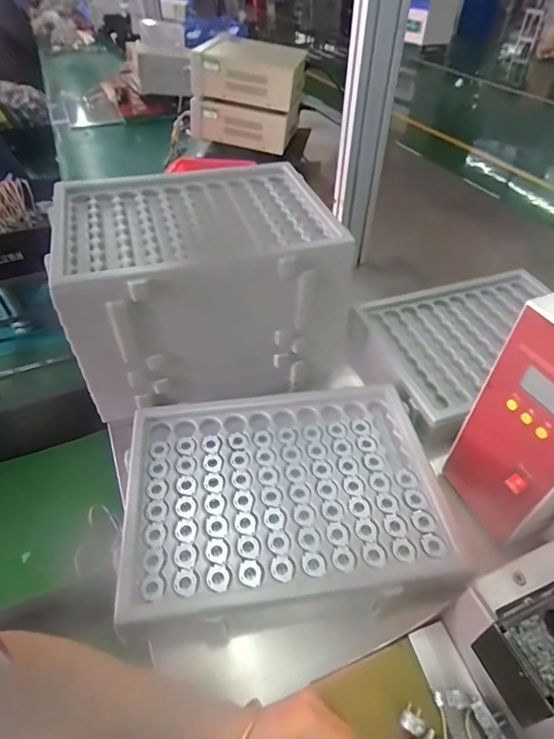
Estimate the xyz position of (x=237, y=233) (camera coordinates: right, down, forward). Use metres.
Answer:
(-0.057, -0.196, 0.619)

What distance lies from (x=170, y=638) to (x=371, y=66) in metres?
0.92

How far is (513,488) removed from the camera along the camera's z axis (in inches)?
19.36

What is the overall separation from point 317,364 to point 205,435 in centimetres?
24.6

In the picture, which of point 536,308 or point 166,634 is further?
point 166,634

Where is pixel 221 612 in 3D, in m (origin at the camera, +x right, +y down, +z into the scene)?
(-0.059, 0.259, 0.457)

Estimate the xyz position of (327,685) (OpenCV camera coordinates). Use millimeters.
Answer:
(47, 294, 400)

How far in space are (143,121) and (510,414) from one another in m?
2.12

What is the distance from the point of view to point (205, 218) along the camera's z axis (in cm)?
67.4

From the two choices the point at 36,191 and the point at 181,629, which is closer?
the point at 181,629

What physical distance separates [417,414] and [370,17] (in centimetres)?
65.1

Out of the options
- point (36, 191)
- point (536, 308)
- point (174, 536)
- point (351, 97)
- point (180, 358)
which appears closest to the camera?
point (536, 308)

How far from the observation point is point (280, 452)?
0.60 m

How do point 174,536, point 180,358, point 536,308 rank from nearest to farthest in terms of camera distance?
point 536,308, point 174,536, point 180,358

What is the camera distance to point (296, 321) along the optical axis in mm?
663

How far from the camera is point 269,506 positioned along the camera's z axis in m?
0.54

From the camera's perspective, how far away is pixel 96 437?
1003mm

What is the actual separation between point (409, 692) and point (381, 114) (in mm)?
907

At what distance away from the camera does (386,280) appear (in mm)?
1088

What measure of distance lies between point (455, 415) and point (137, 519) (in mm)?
463

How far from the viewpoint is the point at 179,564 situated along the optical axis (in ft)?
1.60

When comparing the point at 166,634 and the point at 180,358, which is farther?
the point at 180,358

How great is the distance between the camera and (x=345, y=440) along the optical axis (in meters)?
0.61
